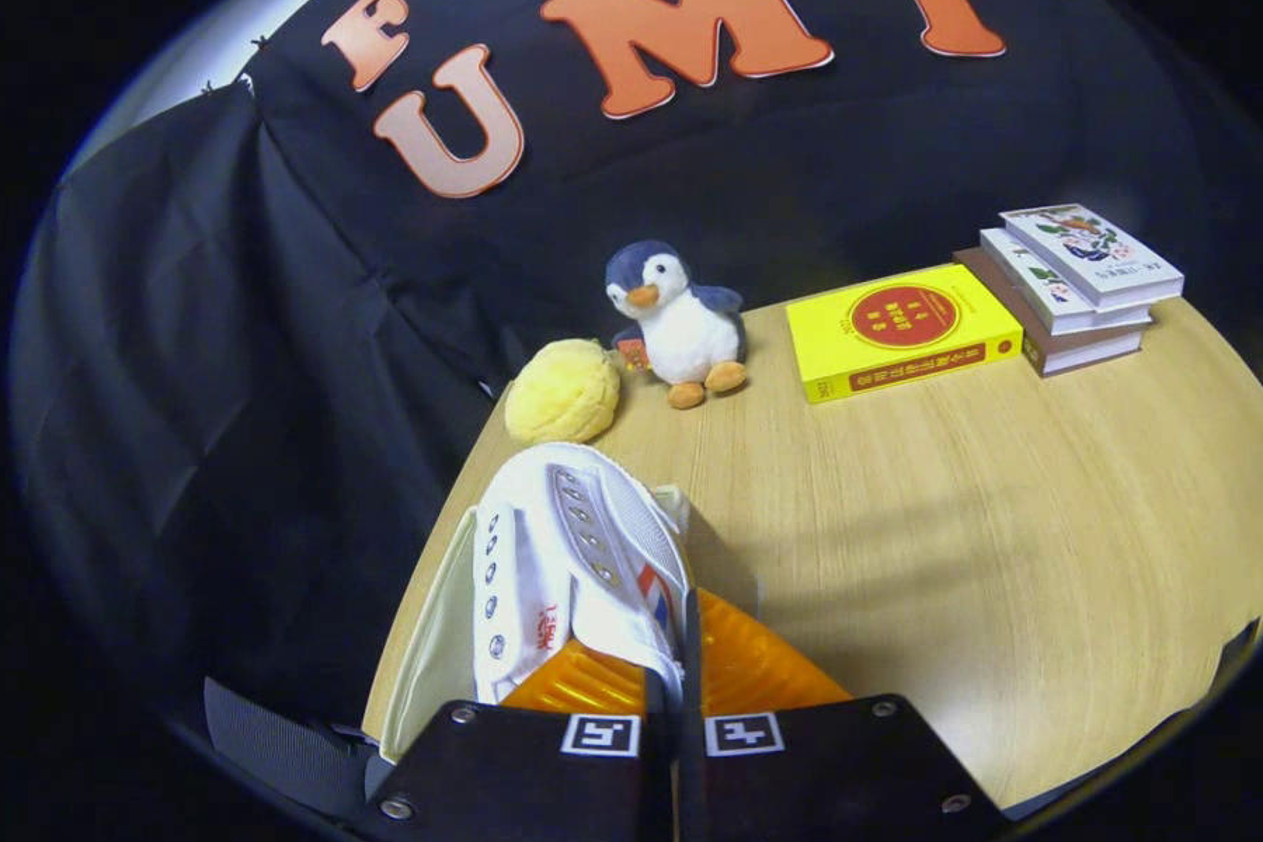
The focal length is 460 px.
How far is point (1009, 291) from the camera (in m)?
0.445
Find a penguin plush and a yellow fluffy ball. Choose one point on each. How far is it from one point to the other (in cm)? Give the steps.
Penguin plush: pixel (691, 326), depth ~ 53.3 cm
Yellow fluffy ball: pixel (566, 389), depth ~ 55.1 cm
Offset in the image plane ~ 17.3 cm
Depth offset = 55.1 - 53.3 = 1.8 cm
Straight-line distance = sqrt(offset in the image plane**2 + depth offset**2) = sqrt(17.3**2 + 1.8**2) = 17.4 cm
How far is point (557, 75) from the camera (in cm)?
52.0
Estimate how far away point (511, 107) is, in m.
0.571
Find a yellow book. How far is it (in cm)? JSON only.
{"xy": [897, 329], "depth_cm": 47.5}
